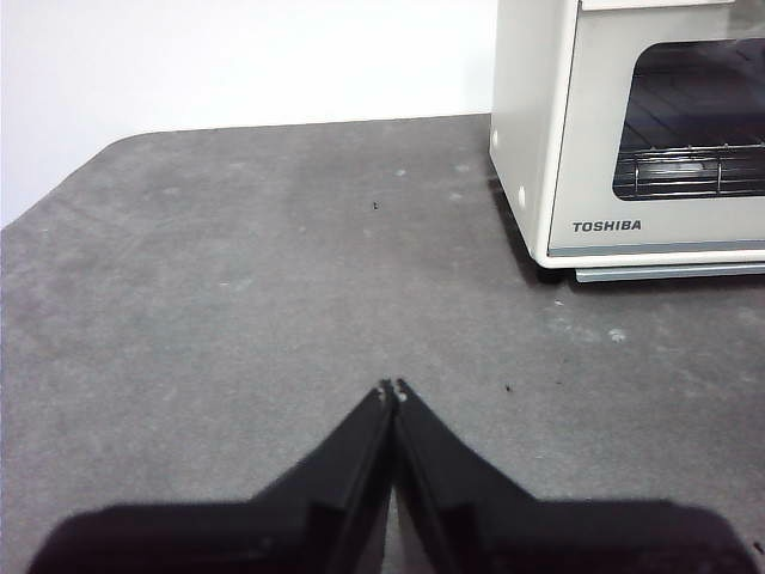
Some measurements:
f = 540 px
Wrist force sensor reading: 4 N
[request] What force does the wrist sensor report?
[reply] 4 N
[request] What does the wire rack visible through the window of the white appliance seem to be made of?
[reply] The wire rack seems to be made of metal.
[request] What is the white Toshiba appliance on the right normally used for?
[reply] It is normally used for toasting, baking or heating food.
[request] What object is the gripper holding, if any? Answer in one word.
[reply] Nothing
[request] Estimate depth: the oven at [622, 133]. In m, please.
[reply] 0.304
